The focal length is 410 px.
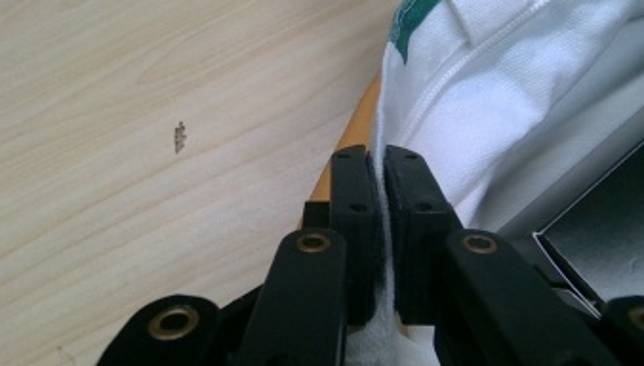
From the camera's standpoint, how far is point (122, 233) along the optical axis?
0.622 feet

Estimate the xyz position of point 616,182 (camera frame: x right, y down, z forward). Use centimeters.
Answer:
(8.3, 0.0, 11.1)

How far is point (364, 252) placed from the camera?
81 mm

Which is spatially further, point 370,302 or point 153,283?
point 153,283

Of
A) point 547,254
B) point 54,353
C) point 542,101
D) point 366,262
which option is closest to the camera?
point 366,262

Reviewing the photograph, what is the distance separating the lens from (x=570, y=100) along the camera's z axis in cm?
16.8

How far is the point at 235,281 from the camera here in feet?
0.578

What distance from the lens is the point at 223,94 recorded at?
20.4 centimetres

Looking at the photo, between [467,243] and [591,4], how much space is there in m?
0.108

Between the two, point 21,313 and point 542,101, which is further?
point 21,313

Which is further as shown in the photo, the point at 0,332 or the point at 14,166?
the point at 14,166

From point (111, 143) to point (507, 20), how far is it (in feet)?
0.595

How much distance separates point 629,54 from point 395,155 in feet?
0.469

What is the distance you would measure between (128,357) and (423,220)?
2.12 inches

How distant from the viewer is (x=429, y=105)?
4.73 inches

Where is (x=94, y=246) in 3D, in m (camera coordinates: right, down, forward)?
(-0.101, 0.029, 0.190)

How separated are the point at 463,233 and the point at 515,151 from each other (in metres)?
0.105

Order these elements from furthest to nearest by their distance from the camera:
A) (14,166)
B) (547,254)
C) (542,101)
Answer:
(14,166), (542,101), (547,254)

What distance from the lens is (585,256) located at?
10.8 cm

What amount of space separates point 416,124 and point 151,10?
0.580 feet

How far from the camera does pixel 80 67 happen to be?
0.221 metres

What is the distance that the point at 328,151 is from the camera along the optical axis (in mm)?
188

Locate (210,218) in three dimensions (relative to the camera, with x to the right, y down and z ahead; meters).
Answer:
(-0.049, 0.016, 0.186)
